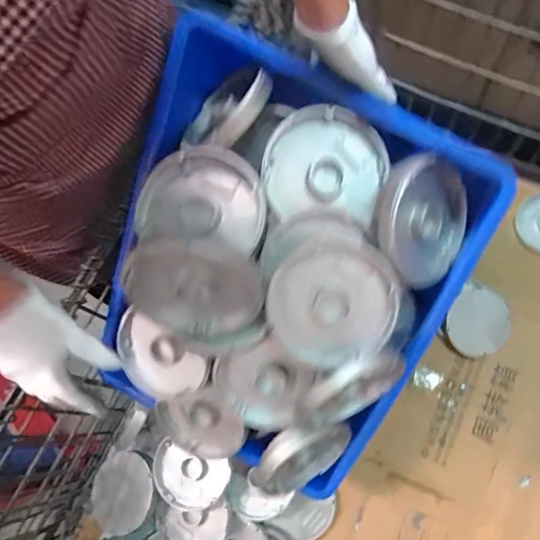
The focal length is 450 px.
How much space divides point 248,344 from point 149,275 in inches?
5.20

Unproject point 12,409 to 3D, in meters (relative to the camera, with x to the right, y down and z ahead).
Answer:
(-0.326, 0.184, 0.612)

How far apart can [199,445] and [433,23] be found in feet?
2.668

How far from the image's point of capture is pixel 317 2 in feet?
1.394

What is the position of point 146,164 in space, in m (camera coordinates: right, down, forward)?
(-0.150, -0.130, 0.609)

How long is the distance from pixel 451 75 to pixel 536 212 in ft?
1.154

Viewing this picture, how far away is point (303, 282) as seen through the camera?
48.1cm

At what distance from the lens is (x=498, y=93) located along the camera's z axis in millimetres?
864

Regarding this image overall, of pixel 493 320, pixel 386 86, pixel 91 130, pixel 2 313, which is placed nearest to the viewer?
pixel 2 313

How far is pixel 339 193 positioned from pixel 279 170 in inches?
2.84

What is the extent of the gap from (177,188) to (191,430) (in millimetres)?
362

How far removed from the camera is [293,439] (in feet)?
1.845

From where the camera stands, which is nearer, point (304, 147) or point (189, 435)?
point (304, 147)

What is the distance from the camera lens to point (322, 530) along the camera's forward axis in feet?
2.610

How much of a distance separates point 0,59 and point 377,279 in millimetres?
345

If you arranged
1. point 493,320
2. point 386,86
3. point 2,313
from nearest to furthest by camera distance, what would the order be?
point 2,313, point 386,86, point 493,320

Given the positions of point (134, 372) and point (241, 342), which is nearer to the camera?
point (241, 342)

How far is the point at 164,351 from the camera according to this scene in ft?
2.031

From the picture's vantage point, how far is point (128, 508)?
75.6 cm

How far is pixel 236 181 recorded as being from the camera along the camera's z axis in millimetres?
508

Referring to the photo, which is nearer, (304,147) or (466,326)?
(304,147)

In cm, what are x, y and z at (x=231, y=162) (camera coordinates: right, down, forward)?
(-3.8, -11.4, 51.2)

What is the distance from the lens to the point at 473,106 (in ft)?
3.032
